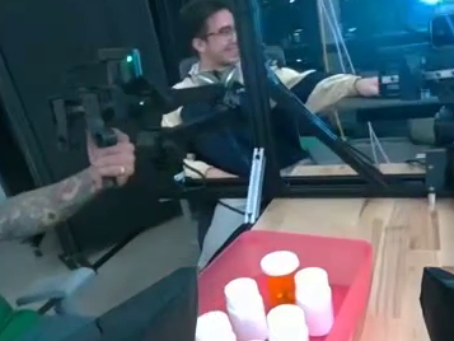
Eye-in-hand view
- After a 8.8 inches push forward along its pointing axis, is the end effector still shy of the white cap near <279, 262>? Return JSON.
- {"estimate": true}
